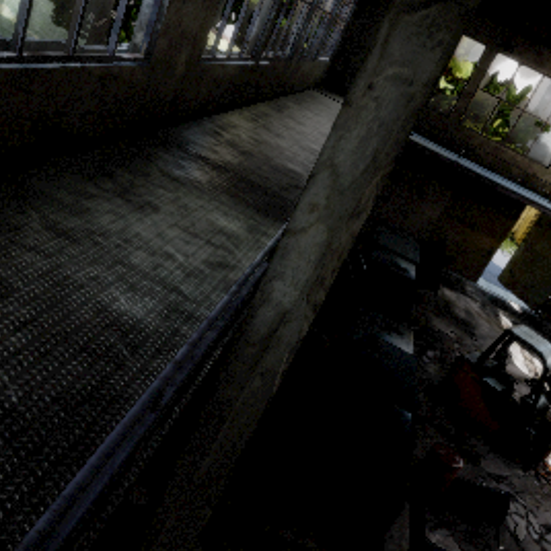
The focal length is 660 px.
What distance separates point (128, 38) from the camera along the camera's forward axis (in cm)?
2338

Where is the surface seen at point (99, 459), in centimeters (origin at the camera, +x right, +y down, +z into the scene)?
(-63, 66, 224)

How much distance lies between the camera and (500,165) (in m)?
25.7

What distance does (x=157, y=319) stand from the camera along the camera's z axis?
4762 millimetres

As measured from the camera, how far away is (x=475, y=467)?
1351cm

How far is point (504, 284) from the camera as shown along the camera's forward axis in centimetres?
2901

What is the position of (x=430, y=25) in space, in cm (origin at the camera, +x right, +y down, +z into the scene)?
(90, -140, 416)

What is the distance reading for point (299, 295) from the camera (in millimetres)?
4768

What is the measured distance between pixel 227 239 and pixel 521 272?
79.1 ft

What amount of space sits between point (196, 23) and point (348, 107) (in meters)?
5.60

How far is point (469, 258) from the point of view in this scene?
27156 millimetres

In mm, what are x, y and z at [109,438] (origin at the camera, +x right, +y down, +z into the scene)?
(-618, 620, 2361)

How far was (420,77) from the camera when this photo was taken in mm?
4244

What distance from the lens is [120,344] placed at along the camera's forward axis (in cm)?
425

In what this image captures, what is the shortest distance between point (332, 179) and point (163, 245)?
6.89ft
